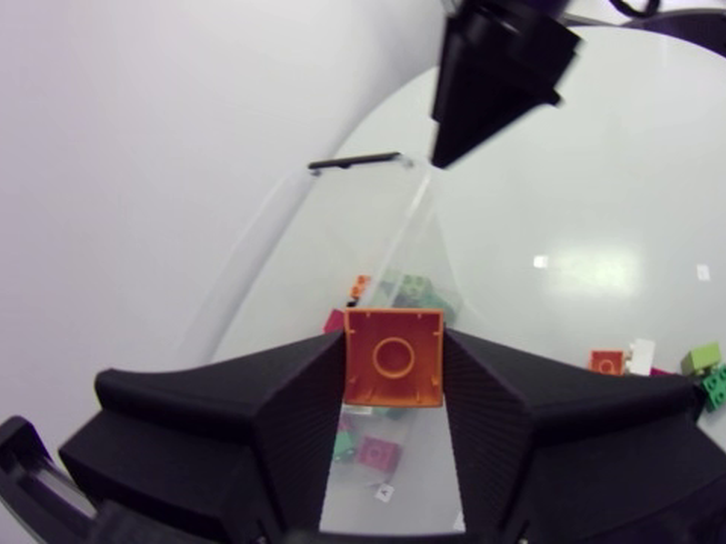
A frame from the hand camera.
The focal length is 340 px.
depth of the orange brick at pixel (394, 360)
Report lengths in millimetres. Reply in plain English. About 109 millimeters.
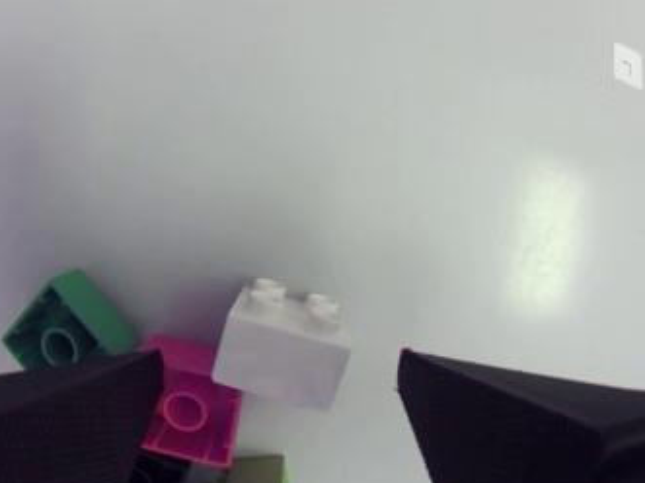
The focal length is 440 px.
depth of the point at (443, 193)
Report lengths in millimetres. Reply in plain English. About 133 millimeters.
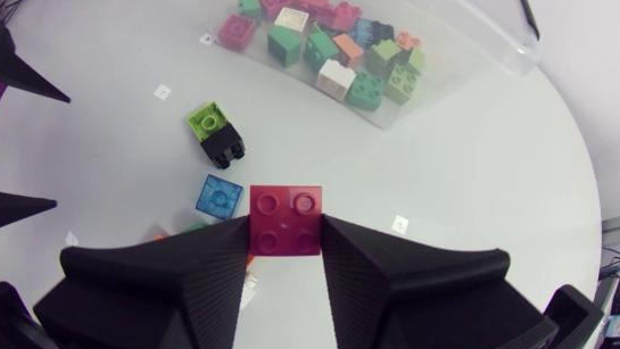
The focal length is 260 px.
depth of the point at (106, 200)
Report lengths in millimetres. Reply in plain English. About 202 millimeters.
